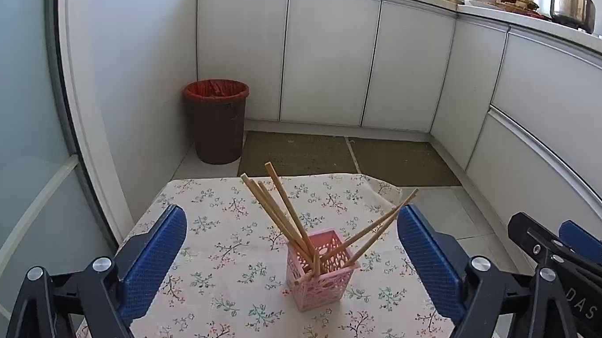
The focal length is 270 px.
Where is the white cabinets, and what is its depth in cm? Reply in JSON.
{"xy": [328, 57], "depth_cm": 117.5}
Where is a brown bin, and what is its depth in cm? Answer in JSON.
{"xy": [217, 121], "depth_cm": 100.7}
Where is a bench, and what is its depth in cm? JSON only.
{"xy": [223, 336], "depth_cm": 29.0}
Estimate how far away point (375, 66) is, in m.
1.19
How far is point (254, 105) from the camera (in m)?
1.28
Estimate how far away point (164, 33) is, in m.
0.80
